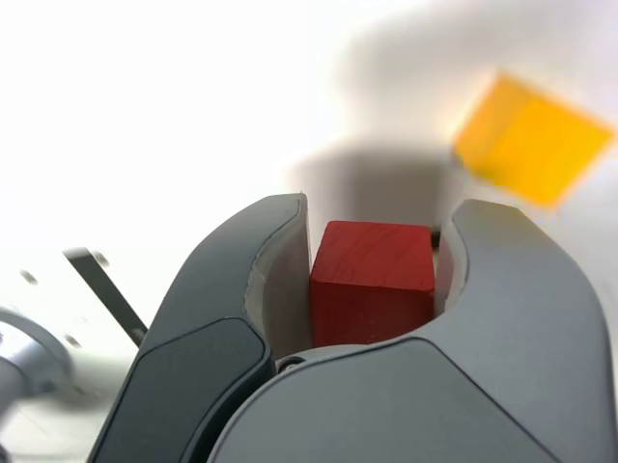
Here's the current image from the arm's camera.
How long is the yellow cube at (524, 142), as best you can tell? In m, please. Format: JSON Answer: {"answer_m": 0.052}
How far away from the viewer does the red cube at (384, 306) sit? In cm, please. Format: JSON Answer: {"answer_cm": 11.6}
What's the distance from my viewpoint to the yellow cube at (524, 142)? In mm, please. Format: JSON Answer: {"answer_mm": 151}
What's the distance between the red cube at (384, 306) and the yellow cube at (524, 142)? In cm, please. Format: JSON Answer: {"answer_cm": 9.4}
